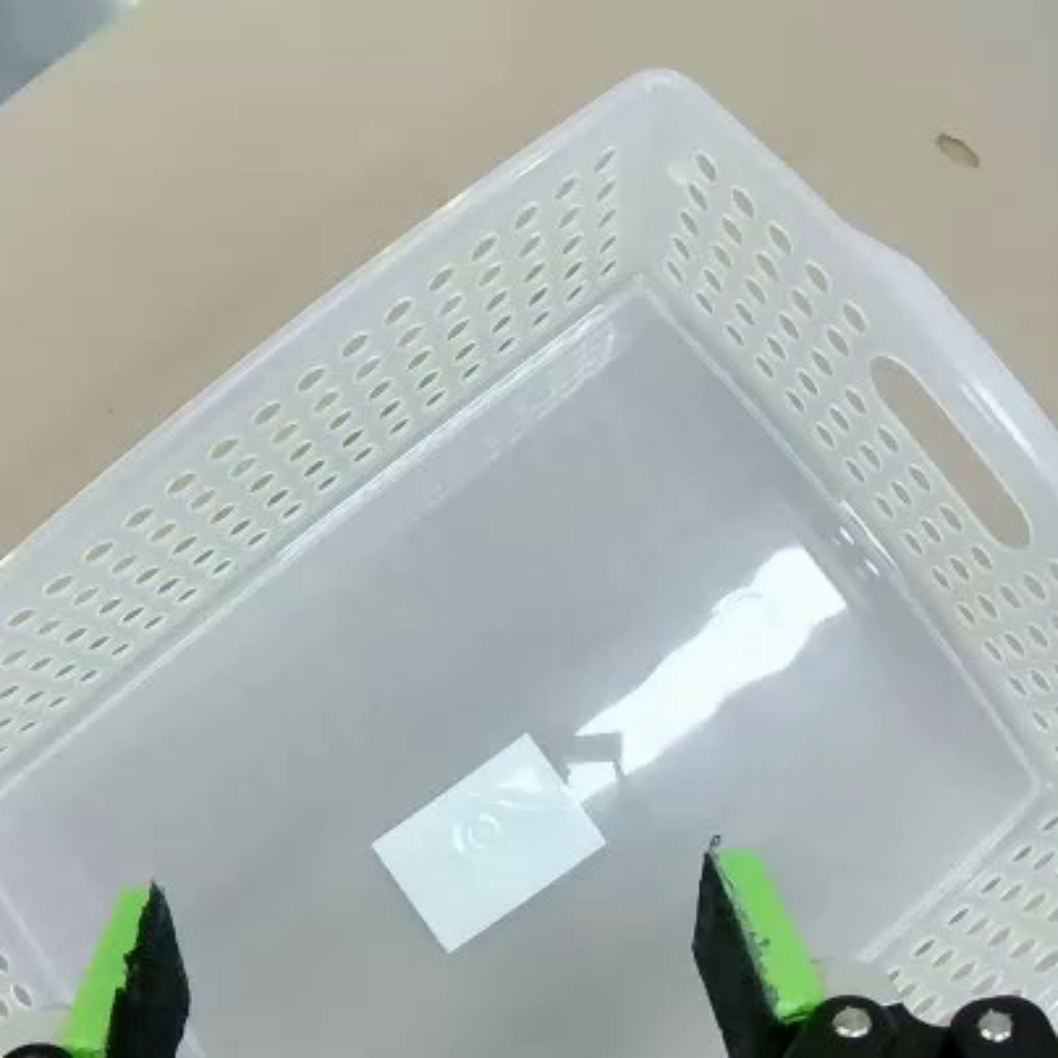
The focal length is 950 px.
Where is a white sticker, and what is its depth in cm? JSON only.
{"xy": [485, 862], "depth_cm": 23.8}
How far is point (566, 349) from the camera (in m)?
0.25
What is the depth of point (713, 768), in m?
0.23
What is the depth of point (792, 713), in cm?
23.1
